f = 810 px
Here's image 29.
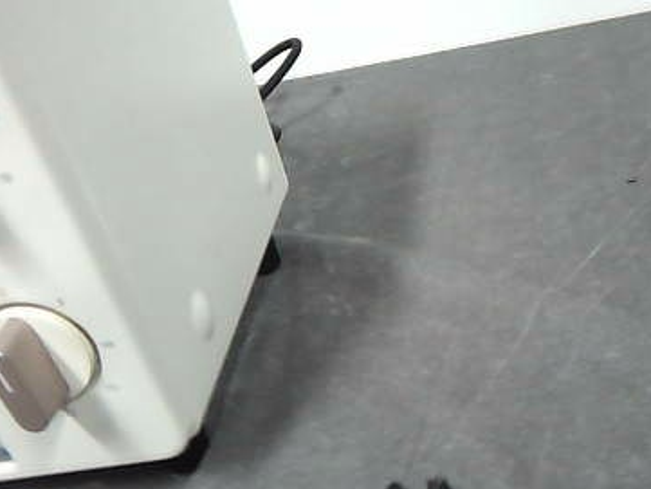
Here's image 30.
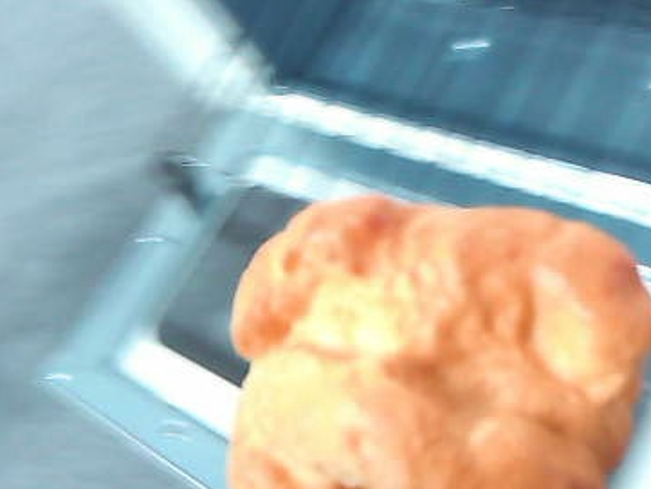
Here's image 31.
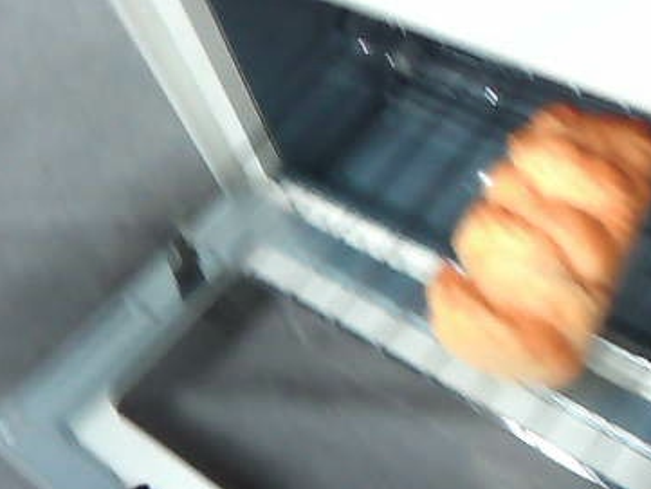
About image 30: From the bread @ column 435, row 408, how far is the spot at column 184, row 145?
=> ~43.4 cm
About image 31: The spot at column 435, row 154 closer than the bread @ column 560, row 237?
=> no
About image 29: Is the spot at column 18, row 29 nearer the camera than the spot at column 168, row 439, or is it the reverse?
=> It looks like the spot at column 18, row 29 is nearer.
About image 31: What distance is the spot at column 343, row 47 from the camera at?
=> Roughly 42.0 cm from the viewpoint.
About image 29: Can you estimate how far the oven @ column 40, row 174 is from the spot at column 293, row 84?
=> About 50.0 cm apart.
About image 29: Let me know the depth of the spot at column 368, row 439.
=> Approximately 30.5 cm.
